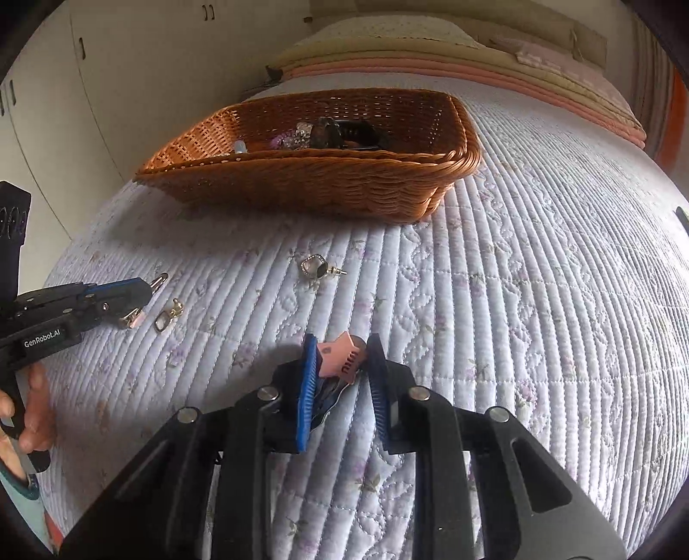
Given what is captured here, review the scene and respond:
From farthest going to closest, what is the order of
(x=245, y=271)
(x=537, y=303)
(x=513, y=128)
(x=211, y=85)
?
(x=211, y=85), (x=513, y=128), (x=245, y=271), (x=537, y=303)

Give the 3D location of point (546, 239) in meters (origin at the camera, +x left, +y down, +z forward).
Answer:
(-0.154, -0.031, 0.157)

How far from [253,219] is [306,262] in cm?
7.1

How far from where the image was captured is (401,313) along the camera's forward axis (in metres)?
0.134

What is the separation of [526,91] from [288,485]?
1207mm

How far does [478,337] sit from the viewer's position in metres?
0.120

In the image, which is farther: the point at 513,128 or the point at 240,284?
the point at 513,128

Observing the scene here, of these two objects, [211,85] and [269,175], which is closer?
[269,175]

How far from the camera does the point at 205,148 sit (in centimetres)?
25.0

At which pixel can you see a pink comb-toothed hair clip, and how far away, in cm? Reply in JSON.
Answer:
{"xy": [345, 356], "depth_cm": 11.2}

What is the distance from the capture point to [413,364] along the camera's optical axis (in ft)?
0.381

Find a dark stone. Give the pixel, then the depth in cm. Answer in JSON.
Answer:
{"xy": [321, 269], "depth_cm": 15.7}

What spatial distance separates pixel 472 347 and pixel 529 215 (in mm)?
138

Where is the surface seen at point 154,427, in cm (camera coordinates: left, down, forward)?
(10.3, 8.1, 10.0)

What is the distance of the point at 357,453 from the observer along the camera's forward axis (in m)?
0.093

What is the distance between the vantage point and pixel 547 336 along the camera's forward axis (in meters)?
0.112

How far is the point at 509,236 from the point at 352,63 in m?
1.006

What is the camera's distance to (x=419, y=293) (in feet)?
0.463

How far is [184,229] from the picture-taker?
8.17 inches
